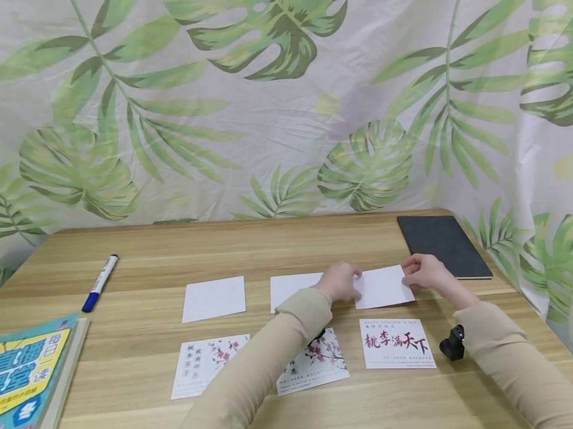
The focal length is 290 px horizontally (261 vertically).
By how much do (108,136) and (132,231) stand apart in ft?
0.857

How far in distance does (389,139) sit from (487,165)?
22.6 cm

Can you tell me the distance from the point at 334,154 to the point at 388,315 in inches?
15.52

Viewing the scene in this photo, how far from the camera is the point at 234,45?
514 mm

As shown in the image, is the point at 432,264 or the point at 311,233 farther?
the point at 311,233

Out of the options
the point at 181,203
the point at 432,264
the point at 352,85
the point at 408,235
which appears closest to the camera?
the point at 432,264

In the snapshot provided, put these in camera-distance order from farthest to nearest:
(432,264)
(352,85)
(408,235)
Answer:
(408,235) → (352,85) → (432,264)

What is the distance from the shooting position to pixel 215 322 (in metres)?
0.520

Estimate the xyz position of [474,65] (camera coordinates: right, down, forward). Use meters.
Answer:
(0.362, -0.320, 0.524)

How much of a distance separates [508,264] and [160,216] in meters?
0.812

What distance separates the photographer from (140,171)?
652mm

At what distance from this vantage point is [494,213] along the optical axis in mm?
615

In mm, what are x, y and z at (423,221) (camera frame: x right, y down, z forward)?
(353, 19, 716)

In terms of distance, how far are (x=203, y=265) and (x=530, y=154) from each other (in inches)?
26.07

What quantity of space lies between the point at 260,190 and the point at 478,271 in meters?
0.519

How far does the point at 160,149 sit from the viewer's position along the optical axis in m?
0.629

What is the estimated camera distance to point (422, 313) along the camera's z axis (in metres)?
0.507

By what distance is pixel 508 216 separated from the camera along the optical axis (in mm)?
569

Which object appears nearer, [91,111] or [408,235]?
[91,111]

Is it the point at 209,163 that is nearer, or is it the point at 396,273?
the point at 396,273

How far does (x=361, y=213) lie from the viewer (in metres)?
0.756

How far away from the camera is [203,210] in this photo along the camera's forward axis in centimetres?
74.5

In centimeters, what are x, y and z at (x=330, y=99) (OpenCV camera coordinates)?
(8.7, -25.4, 56.6)
